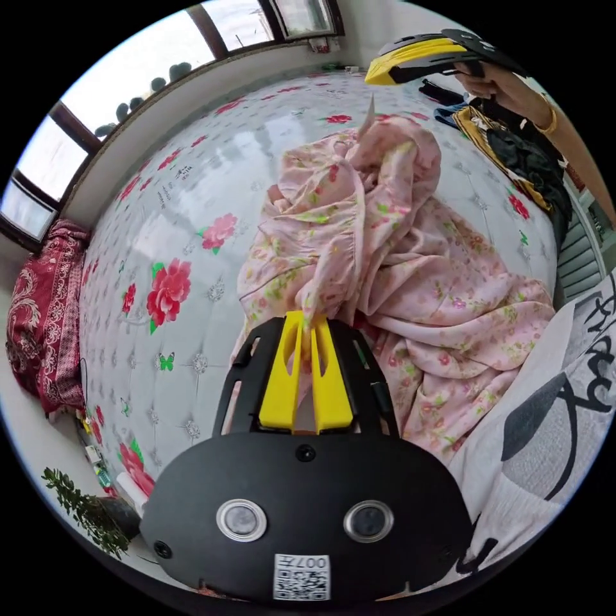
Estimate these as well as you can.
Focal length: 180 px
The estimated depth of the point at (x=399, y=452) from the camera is 4.4 centimetres.
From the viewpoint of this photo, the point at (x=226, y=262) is 28.9 centimetres away.
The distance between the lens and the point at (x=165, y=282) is 31.3 centimetres.
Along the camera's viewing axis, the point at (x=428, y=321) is 17.5 centimetres out.
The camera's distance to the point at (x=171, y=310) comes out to 29.4 centimetres.
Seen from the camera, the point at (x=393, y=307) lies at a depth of 18.7 centimetres.
